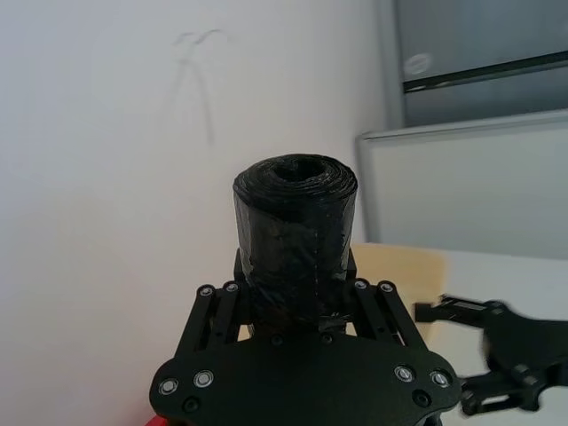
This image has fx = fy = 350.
How much distance separates the camera from point (407, 385)?
A. 11.0 centimetres
B. 3.1 centimetres
C. 5.9 centimetres
A.
is point (469, 67) further away than 60 centimetres from cam
A. Yes
B. No
A.
Quick one: how much further out is point (452, 21) than the roll at pixel (295, 231)?
A. 149.4 centimetres
B. 87.1 centimetres
B.
